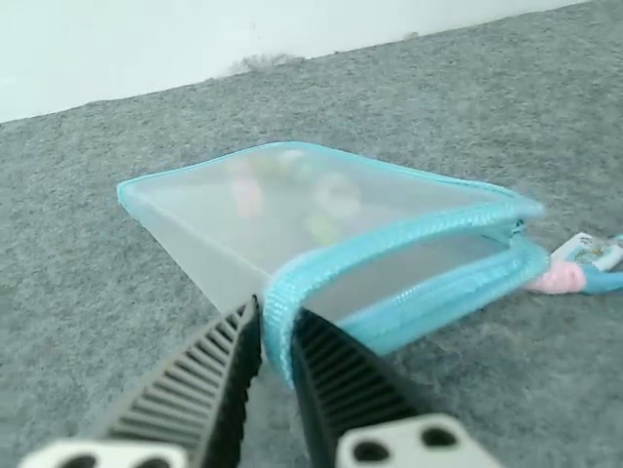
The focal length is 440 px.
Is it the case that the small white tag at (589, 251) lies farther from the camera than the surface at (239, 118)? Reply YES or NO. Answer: NO.
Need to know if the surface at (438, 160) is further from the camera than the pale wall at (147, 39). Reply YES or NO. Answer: NO.
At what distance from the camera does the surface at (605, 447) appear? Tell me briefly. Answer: Somewhere near 17.1 centimeters.
